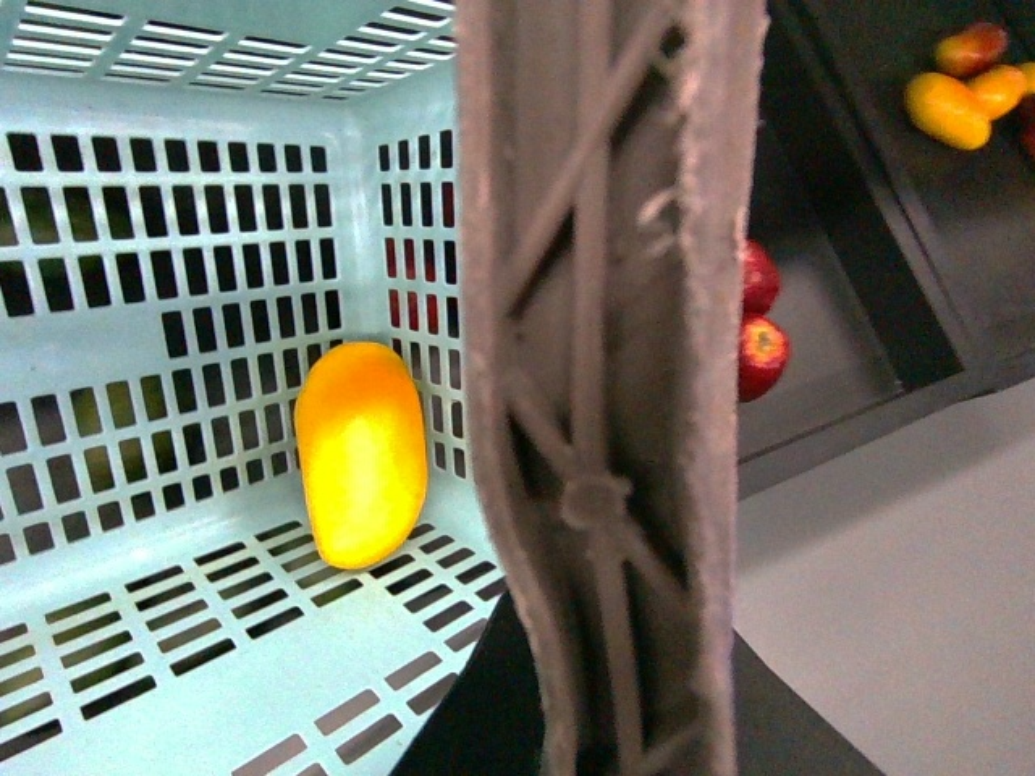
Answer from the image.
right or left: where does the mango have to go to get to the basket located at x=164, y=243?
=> left
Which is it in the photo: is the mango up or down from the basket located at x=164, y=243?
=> down
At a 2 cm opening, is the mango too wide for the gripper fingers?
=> Yes.
